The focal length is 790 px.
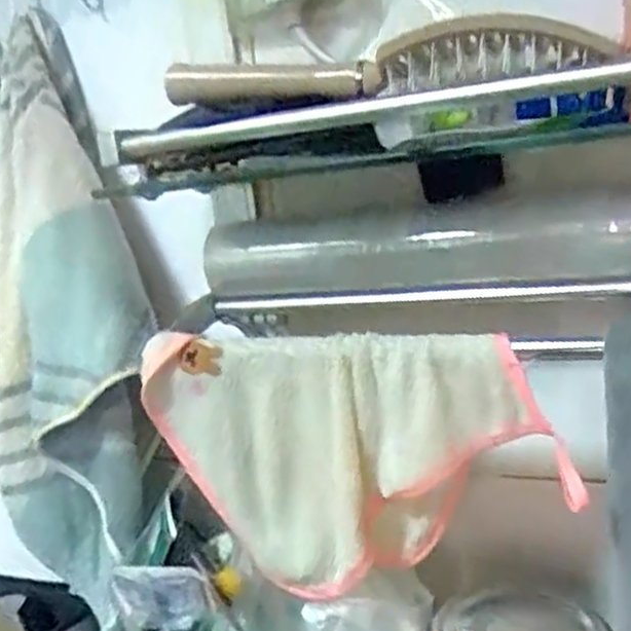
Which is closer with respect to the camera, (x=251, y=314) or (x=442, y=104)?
(x=442, y=104)

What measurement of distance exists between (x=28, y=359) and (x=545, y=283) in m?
0.365

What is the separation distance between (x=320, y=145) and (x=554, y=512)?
279 millimetres

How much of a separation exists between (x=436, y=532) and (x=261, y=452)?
109mm

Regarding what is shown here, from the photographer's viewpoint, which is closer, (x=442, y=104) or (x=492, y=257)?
(x=442, y=104)

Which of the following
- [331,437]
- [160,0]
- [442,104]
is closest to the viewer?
[442,104]

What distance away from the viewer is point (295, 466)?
455 millimetres

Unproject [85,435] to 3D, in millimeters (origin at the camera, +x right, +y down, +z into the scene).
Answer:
(-166, 87, 592)

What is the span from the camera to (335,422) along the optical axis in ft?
1.445

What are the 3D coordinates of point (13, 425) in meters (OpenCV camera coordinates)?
(-0.218, 0.080, 0.595)

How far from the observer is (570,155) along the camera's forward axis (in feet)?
1.509

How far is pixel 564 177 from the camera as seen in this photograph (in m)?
0.472

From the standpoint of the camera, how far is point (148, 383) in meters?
0.490

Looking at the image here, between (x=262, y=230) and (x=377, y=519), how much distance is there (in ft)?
0.658

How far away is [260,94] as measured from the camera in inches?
18.22

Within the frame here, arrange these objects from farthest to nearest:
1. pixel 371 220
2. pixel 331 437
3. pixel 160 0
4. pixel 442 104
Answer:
pixel 160 0, pixel 371 220, pixel 331 437, pixel 442 104

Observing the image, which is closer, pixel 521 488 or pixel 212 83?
pixel 212 83

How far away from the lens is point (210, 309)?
21.39 inches

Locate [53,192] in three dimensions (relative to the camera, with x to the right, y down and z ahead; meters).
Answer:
(-0.181, -0.085, 0.565)

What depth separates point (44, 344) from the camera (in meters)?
0.570

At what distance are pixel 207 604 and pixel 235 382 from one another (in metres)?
0.133

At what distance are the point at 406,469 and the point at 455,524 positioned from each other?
13.7cm

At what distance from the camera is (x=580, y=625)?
41.3 centimetres
